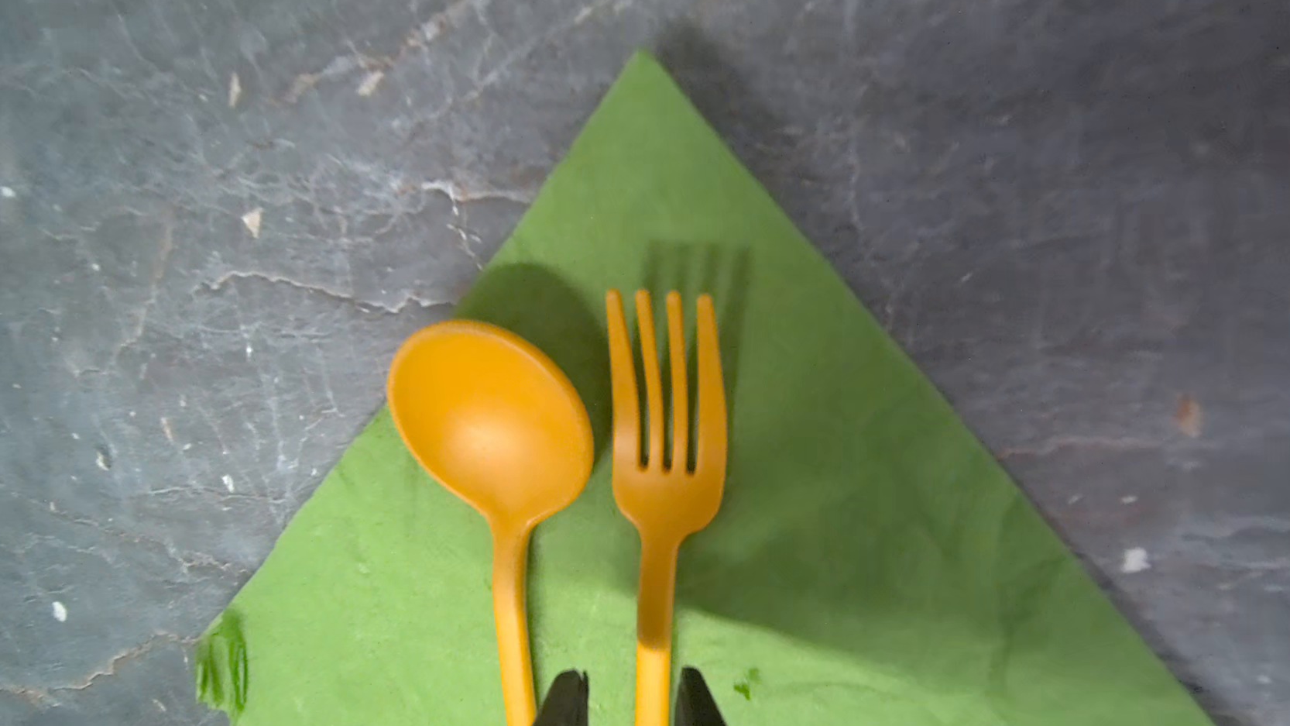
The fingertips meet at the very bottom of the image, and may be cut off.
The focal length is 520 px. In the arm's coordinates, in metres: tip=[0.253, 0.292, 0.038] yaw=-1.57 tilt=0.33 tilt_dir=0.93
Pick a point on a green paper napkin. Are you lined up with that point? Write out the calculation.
Green paper napkin: pixel (866, 691)
Spot straight below the gripper: (644, 650)
Gap right in the picture ≈ 0.045 m
Gap up in the picture ≈ -0.006 m
Picture right, in the arm's axes = (cos(yaw), sin(yaw)) = (cos(-1.57), sin(-1.57)) = (0.001, -1.000)
Picture up, in the arm's axes = (-sin(yaw), cos(yaw)) = (1.000, 0.001)
Move = gap right × picture right + gap up × picture up = 0.045 × (0.001, -1.000) + (-0.006) × (1.000, 0.001) = (-0.006, -0.045) m
Goal = tip + move = (0.253, 0.292) + (-0.006, -0.045) = (0.247, 0.247) m
Distance to move = √((-0.006)² + (-0.045)²) = 0.045 m
Lined up (within 0.02 m)? 0.045 ≥ 0.02, so no
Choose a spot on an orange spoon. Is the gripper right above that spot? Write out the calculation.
Orange spoon: pixel (492, 416)
Spot straight below the gripper: (644, 650)
Gap right in the picture ≈ -0.029 m
Gap up in the picture ≈ 0.046 m
Picture right, in the arm's axes = (cos(yaw), sin(yaw)) = (cos(-1.57), sin(-1.57)) = (0.001, -1.000)
Picture up, in the arm's axes = (-sin(yaw), cos(yaw)) = (1.000, 0.001)
Move = gap right × picture right + gap up × picture up = -0.029 × (0.001, -1.000) + 0.046 × (1.000, 0.001) = (0.046, 0.029) m
Goal = tip + move = (0.253, 0.292) + (0.046, 0.029) = (0.299, 0.321) m
Distance to move = √(0.046² + 0.029²) = 0.054 m
Lined up (within 0.02 m)? 0.054 ≥ 0.02, so no
